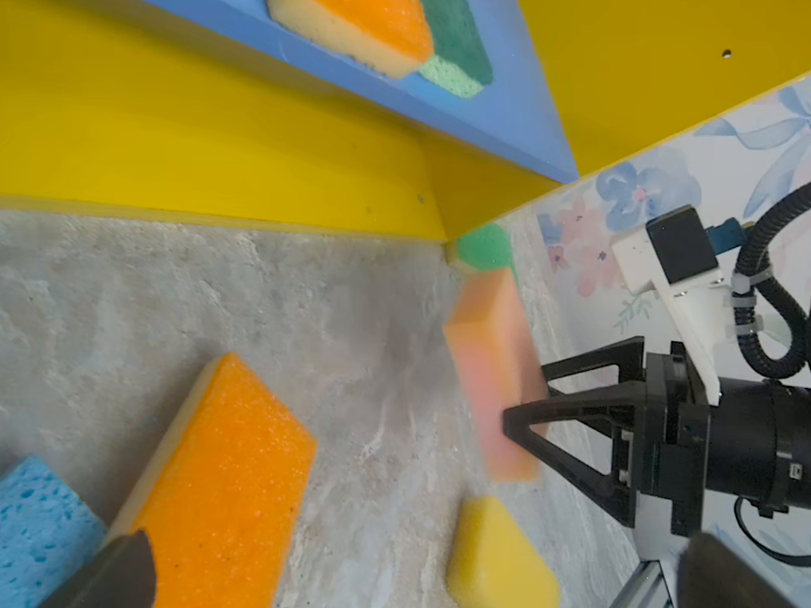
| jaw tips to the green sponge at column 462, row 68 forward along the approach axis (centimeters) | 20.2 |
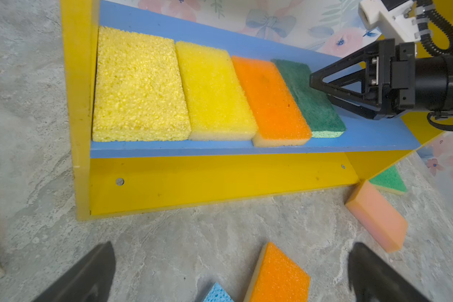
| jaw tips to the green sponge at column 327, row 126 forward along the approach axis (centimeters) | 20.0 |
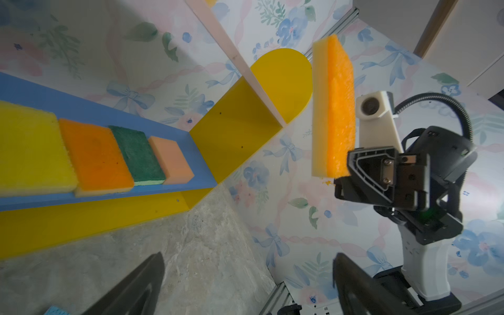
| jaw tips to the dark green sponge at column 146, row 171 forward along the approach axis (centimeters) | 22.0 |
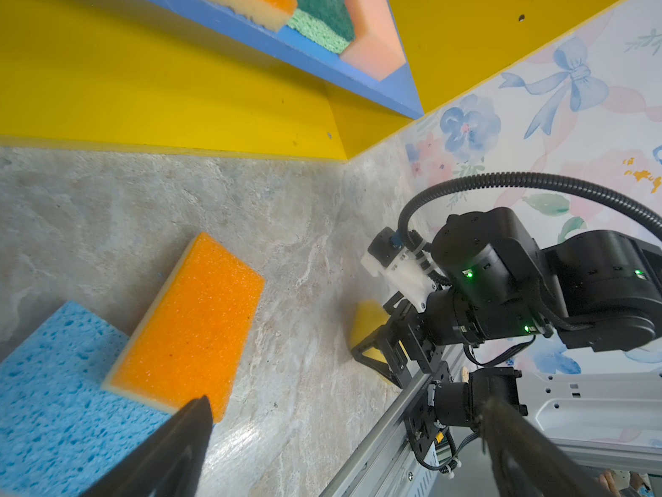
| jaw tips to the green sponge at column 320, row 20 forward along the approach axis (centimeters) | 15.7 |
